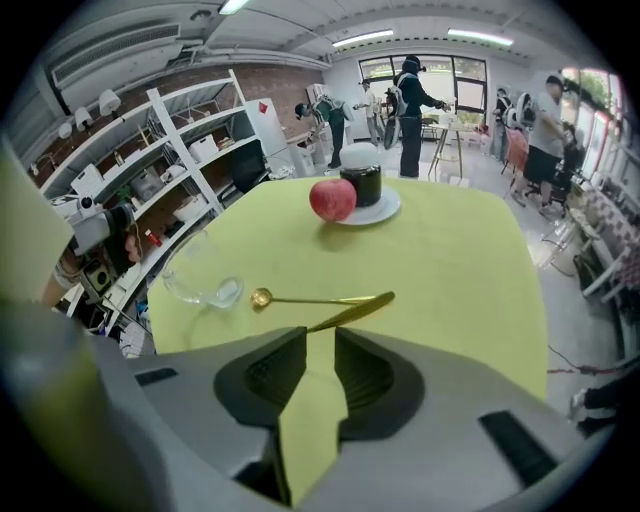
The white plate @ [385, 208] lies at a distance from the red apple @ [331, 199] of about 10.4 cm.
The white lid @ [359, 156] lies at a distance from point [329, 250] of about 15.3 cm.
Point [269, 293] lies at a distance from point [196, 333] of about 14.3 cm.
